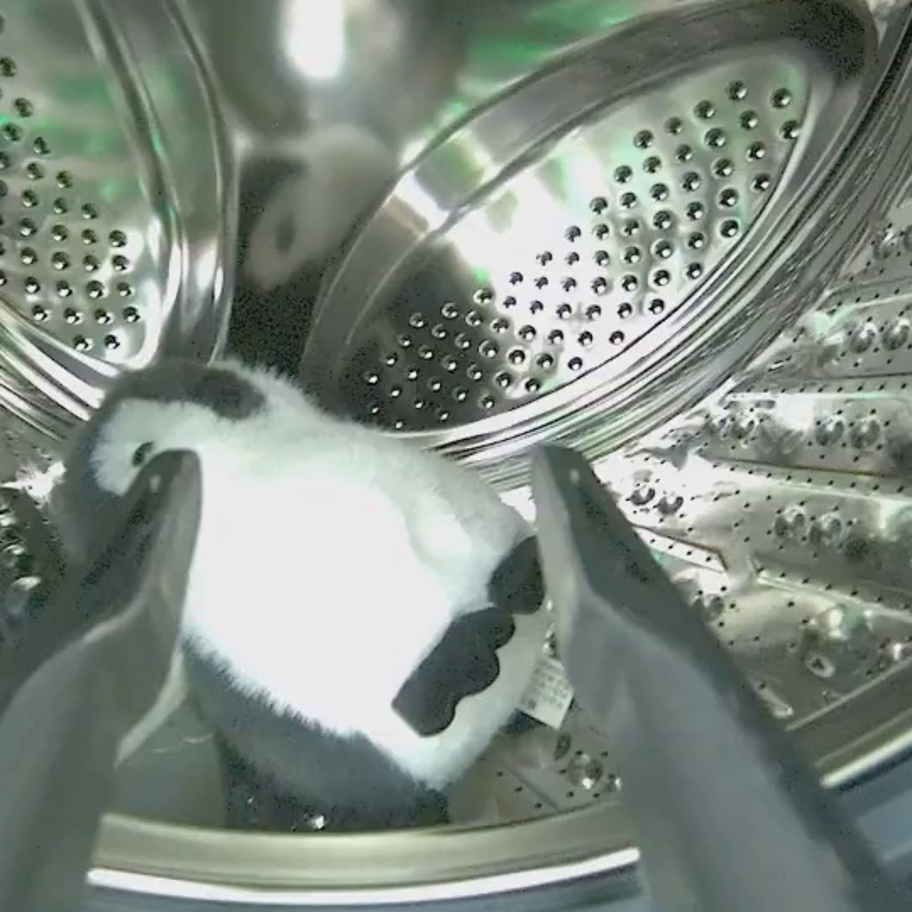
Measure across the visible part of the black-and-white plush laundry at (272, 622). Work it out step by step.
Real size ≈ 12.4 cm
Opposite edges: (218, 734), (367, 428)
Size in pixels = √((367 - 218)² + (734 - 428)²) = 340 px
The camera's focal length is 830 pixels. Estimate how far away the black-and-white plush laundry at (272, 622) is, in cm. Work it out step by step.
Depth = focal length × real size / size in pixels = 830 × 12.4 / 340 = 30.3 cm
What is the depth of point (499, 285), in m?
0.455
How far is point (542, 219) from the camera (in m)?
0.436
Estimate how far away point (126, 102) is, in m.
0.388
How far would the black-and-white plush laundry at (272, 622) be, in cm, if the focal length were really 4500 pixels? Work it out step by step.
Depth = focal length × real size / size in pixels = 4500 × 12.4 / 340 = 164.1 cm
